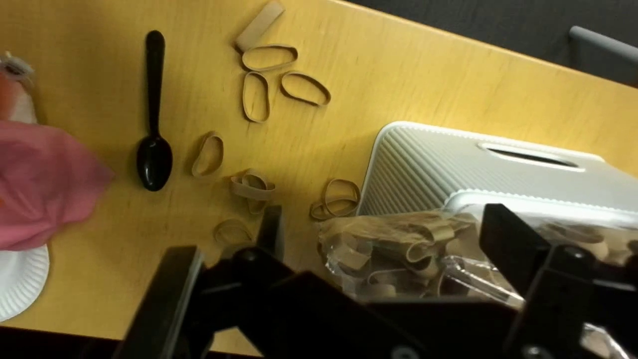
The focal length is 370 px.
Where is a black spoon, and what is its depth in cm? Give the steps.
Position in the image: (153, 152)
Edge pixels: (154, 30), (154, 191)
Size in pixels = 191 - 30 = 161 px
Real size: about 15.6 cm
Depth = focal length * real size / size in pixels = 370 * 15.6 / 161 = 35.9 cm
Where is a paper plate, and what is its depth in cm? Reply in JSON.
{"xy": [25, 263], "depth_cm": 41.4}
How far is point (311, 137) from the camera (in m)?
0.39
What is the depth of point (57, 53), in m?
0.34
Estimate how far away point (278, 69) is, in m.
0.36
